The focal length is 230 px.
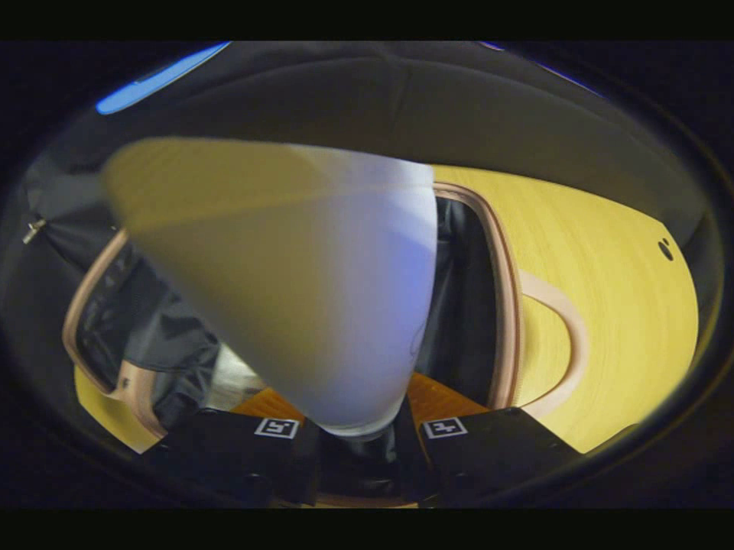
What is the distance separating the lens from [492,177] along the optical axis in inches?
11.51

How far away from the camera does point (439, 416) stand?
0.08 meters

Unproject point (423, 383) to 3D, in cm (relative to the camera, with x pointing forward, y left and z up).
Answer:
(11.3, -3.2, -6.7)

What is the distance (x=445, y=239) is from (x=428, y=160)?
22.0 cm

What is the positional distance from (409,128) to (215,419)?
1.263ft

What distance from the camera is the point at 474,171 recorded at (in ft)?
1.00

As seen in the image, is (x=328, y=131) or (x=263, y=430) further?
(x=328, y=131)

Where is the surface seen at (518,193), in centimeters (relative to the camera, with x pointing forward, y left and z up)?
(26.7, -23.3, 14.7)

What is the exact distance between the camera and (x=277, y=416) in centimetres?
7.4

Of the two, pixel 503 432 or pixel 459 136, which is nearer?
pixel 503 432

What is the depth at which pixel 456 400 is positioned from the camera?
89 millimetres

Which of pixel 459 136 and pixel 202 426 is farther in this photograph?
pixel 459 136

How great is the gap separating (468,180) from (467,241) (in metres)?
0.18

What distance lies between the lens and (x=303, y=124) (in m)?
0.26

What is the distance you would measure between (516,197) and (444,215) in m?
0.18

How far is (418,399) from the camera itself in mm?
96

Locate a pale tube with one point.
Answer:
(313, 283)

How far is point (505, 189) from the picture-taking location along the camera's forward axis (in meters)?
0.27
